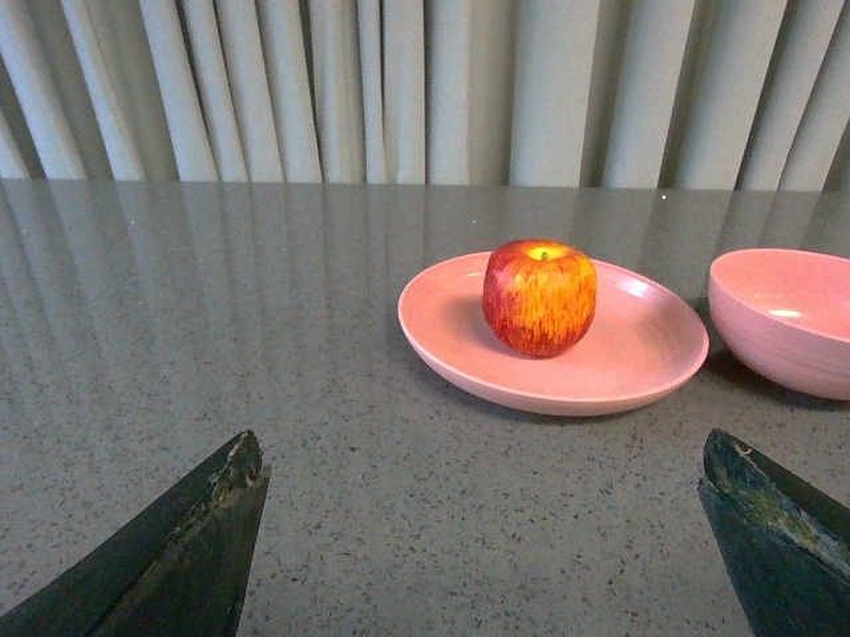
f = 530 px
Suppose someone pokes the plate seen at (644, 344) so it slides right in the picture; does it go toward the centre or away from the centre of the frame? away from the centre
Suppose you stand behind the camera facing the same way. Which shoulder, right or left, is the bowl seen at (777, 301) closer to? right
